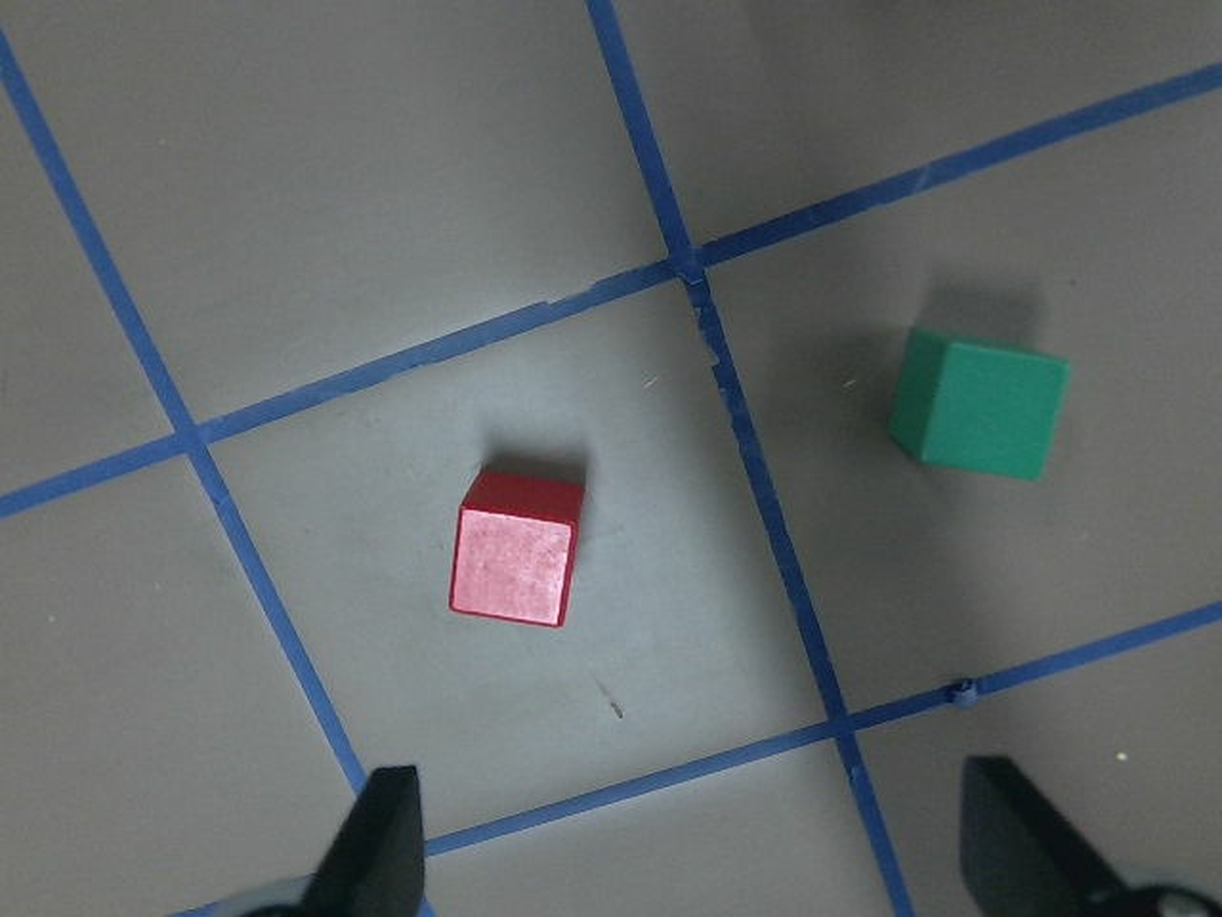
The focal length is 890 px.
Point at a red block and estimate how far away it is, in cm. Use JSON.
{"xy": [516, 545], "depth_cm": 35.8}
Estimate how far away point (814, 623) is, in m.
0.423
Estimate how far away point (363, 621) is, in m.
0.426
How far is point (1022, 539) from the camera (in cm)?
41.0
